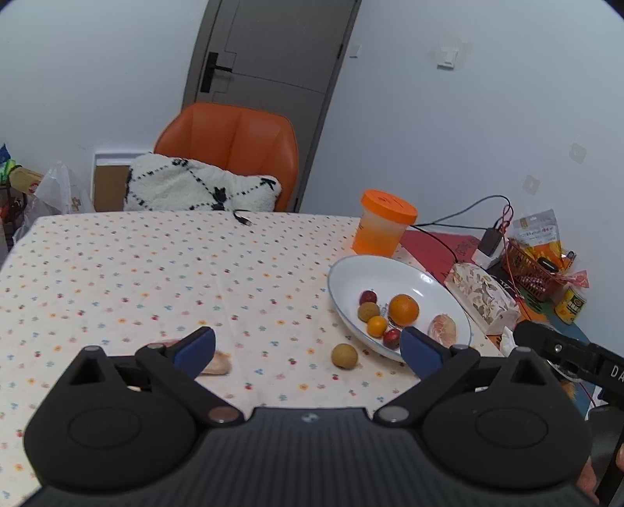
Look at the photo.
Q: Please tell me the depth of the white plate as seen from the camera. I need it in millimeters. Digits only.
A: 423
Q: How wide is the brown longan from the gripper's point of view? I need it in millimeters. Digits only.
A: 28
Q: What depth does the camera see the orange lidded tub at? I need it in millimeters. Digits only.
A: 454
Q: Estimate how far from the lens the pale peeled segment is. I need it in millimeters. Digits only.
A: 336
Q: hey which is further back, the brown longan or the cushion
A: cushion
